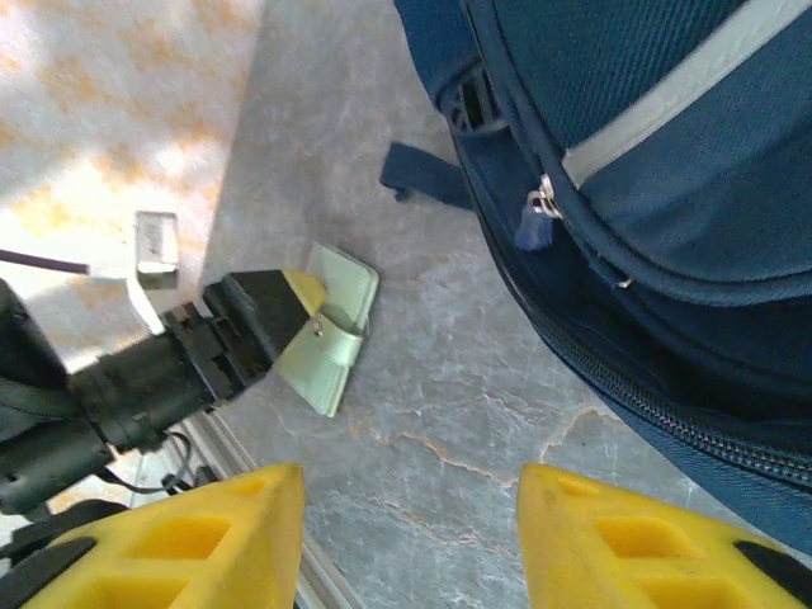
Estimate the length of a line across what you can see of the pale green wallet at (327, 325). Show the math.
Physical size ≈ 10.8 cm
Opposite edges: (304, 397), (350, 257)
Size in pixels = sqrt((350 - 304)^2 + (397 - 257)^2) = 147 px
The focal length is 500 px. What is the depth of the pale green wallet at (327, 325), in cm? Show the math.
Depth = focal length * physical size / size in pixels = 500 * 10.8 / 147 = 36.7 cm
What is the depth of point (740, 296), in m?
0.103
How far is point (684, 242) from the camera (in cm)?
11.4
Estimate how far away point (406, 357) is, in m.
0.296
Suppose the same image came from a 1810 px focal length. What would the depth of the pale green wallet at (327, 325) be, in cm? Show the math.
Depth = focal length * physical size / size in pixels = 1810 * 10.8 / 147 = 133.0 cm
